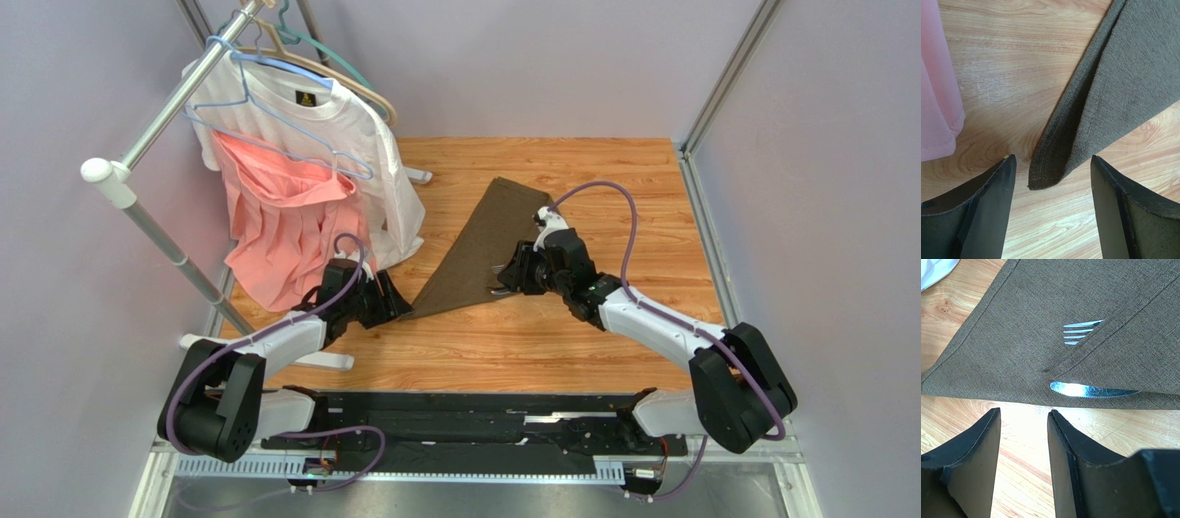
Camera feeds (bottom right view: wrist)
Please identify which of the knife seen at <1093, 390> and the surface at <1162, 463> is nearest the camera.
The surface at <1162, 463>
The fork seen at <1081, 332> — depth, in m?
0.224 meters
Depth estimate for the surface at <1061, 443>, please. Give it in m.
0.092 meters
For this image, determine the depth of the surface at <976, 454>. Give it in m.
0.078 meters
The surface at <1004, 453> — depth, in m?
0.266 meters
